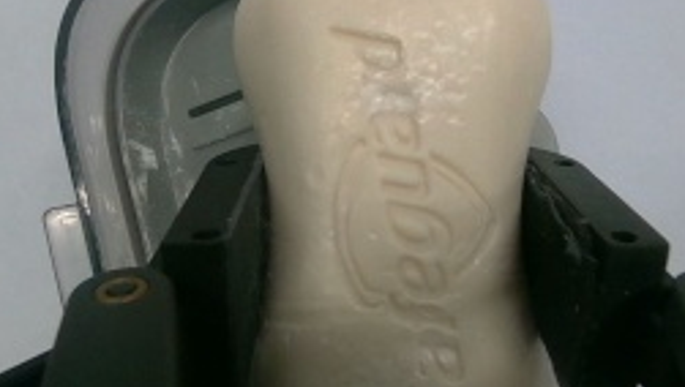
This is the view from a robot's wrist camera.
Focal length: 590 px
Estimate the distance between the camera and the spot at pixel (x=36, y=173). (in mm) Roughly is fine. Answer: around 165 mm
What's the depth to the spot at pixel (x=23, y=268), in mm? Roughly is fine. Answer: around 162 mm
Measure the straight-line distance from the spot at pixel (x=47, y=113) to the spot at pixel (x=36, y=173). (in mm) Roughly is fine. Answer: around 17 mm
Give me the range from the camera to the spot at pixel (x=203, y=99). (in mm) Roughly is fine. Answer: around 143 mm
